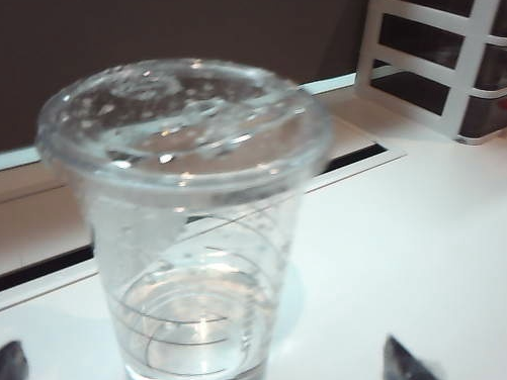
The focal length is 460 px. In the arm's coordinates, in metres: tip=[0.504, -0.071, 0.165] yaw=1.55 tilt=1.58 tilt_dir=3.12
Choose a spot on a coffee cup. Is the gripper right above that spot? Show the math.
Coffee cup: pixel (186, 233)
Spot straight below the gripper: below the picture
Error right in the picture ≈ -0.009 m
Error up in the picture ≈ 0.045 m
Picture right, in the arm's axes = (cos(yaw), sin(yaw)) = (cos(1.55), sin(1.55)) = (0.021, 1.000)
Picture up, in the arm's axes = (-sin(yaw), cos(yaw)) = (-1.000, 0.021)
Move = error right × picture right + error up × picture up = -0.009 × (0.021, 1.000) + 0.045 × (-1.000, 0.021) = (-0.045, -0.008) m
Goal = tip + move = (0.504, -0.071) + (-0.045, -0.008) = (0.459, -0.079) m
Distance to move = √((-0.045)² + (-0.008)²) = 0.046 m
Lined up (within 0.02 m)? 0.046 ≥ 0.02, so no
